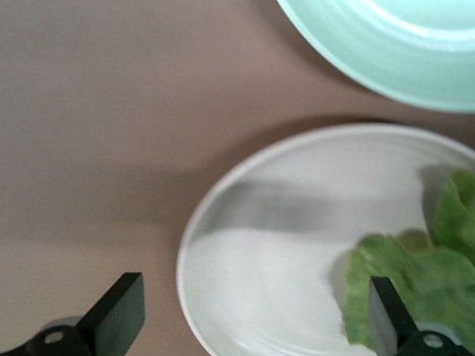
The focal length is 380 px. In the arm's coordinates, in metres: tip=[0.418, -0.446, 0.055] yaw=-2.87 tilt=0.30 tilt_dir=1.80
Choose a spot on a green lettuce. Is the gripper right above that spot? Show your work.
Green lettuce: at (455, 275)
Going straight down, the gripper lands at: (263, 223)
Error right in the picture ≈ 0.103 m
Error up in the picture ≈ -0.021 m
Picture right, in the arm's axes = (cos(yaw), sin(yaw)) = (cos(-2.87), sin(-2.87)) = (-0.963, -0.268)
Picture up, in the arm's axes = (-sin(yaw), cos(yaw)) = (0.268, -0.963)
Move = error right × picture right + error up × picture up = 0.103 × (-0.963, -0.268) + (-0.021) × (0.268, -0.963) = (-0.105, -0.007) m
Goal = tip + move = (0.418, -0.446) + (-0.105, -0.007) = (0.313, -0.453) m
Length of the move = √((-0.105)² + (-0.007)²) = 0.105 m
Lined up (within 0.02 m)? 0.105 ≥ 0.02, so no
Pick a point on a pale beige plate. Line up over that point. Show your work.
Pale beige plate: at (278, 254)
Going straight down, the gripper lands at: (263, 223)
Error right in the picture ≈ 0.008 m
Error up in the picture ≈ -0.023 m
Picture right, in the arm's axes = (cos(yaw), sin(yaw)) = (cos(-2.87), sin(-2.87)) = (-0.963, -0.268)
Picture up, in the arm's axes = (-sin(yaw), cos(yaw)) = (0.268, -0.963)
Move = error right × picture right + error up × picture up = 0.008 × (-0.963, -0.268) + (-0.023) × (0.268, -0.963) = (-0.014, 0.020) m
Goal = tip + move = (0.418, -0.446) + (-0.014, 0.020) = (0.404, -0.426) m
Length of the move = √((-0.014)² + 0.020²) = 0.024 m
Lined up before moving (within 0.02 m)? 0.024 ≥ 0.02, so no
